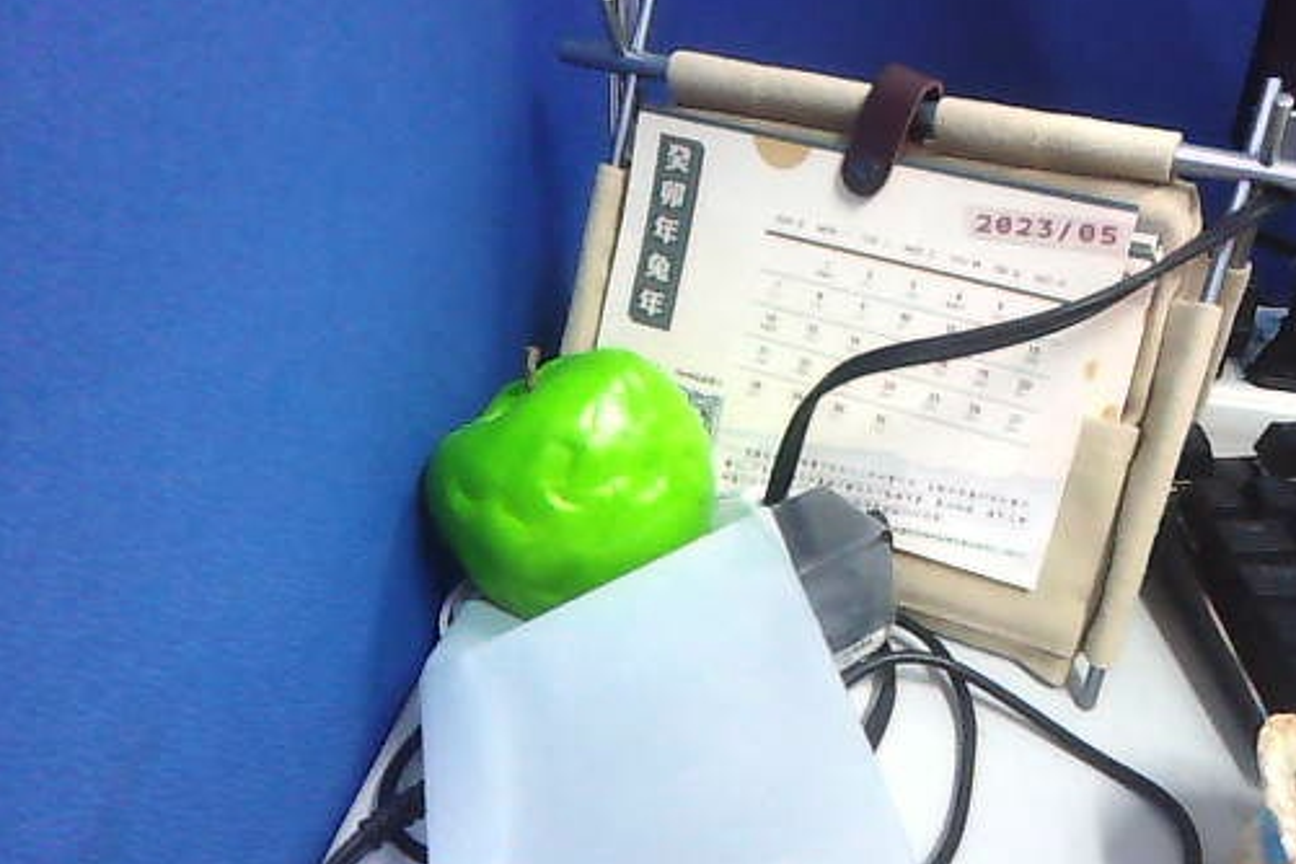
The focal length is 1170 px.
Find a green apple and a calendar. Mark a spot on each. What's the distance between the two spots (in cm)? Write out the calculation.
Green apple: at (572, 477), depth ≈ 31.1 cm
Calendar: at (847, 283), depth ≈ 35.7 cm
Gap across the image ≈ 9.5 cm
Depth gap = 35.7 - 31.1 = 4.6 cm
Total distance = √(gap across the image² + depth gap²) = √(9.5² + 4.6²) = 10.6 cm
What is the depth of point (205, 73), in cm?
21.6
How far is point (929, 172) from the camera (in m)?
0.344
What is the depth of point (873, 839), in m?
0.235
